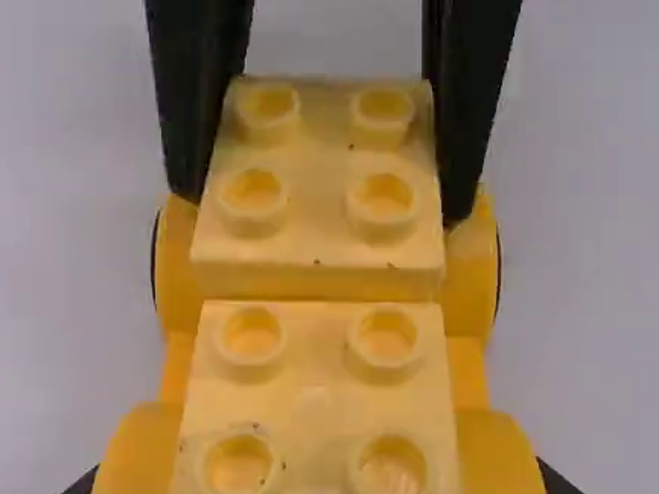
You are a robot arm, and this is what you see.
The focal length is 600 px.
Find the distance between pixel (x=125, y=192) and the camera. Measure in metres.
0.14 m.
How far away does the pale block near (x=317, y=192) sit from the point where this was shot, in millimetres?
78 mm.
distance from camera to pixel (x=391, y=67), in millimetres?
175 mm.
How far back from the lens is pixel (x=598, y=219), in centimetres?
14 cm.
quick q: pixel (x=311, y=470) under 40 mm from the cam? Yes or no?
No.
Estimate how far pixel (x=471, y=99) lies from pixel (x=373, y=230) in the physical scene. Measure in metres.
0.02 m.
